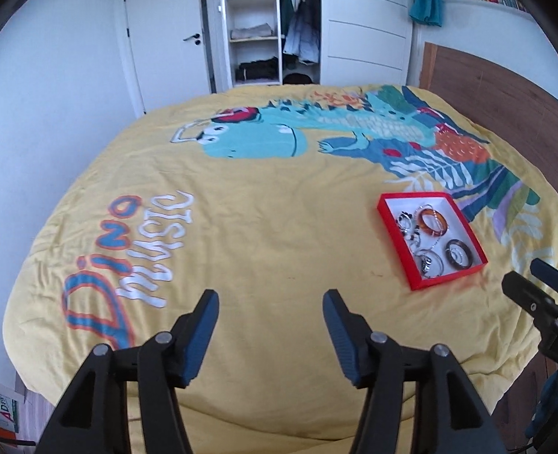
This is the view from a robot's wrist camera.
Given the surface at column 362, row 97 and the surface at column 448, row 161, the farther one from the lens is the surface at column 362, row 97.
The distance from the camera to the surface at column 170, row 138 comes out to 72 centimeters.
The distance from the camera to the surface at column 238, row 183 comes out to 51 centimeters.
